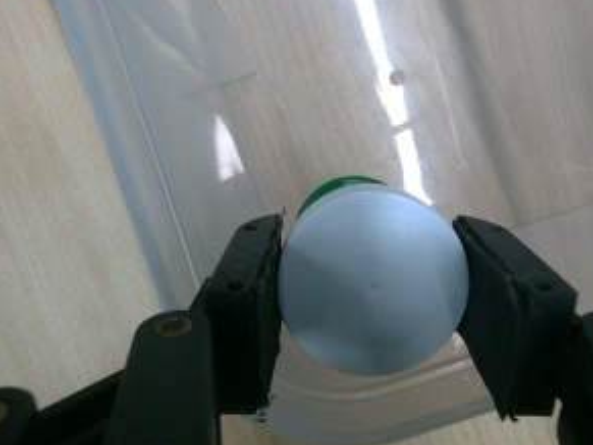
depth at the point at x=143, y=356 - 6.5 centimeters
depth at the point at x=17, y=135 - 18.6 centimeters
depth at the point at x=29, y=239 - 19.0 centimeters
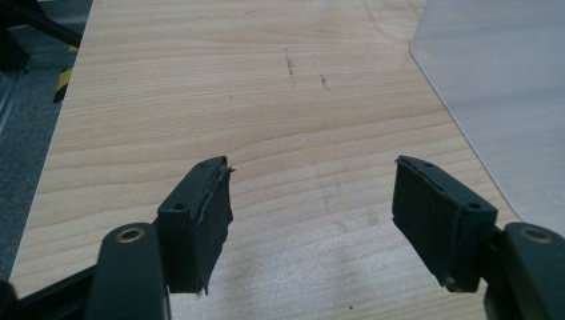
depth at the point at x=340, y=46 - 22.7 centimeters
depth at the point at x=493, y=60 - 21.8 centimeters
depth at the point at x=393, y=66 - 21.5 centimeters
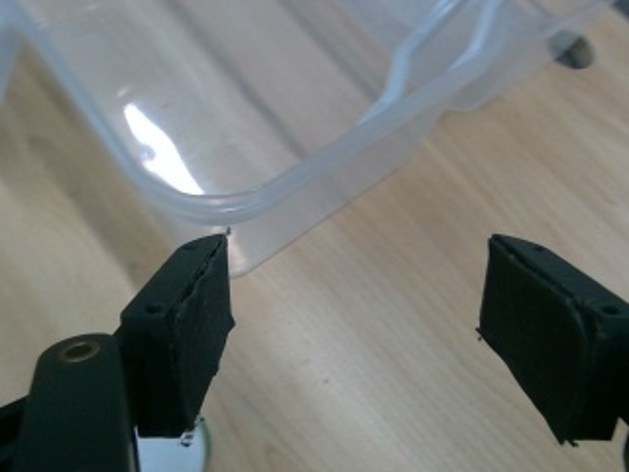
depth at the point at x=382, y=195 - 27.3 centimeters
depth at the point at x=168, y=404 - 7.2 centimeters
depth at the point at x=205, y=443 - 20.3 centimeters
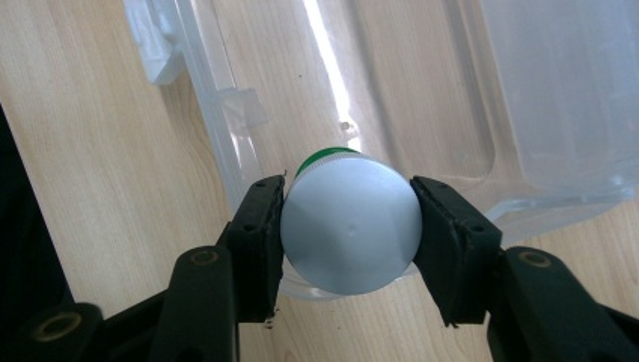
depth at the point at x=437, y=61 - 24.5 centimeters
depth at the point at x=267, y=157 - 23.9 centimeters
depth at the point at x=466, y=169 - 25.1 centimeters
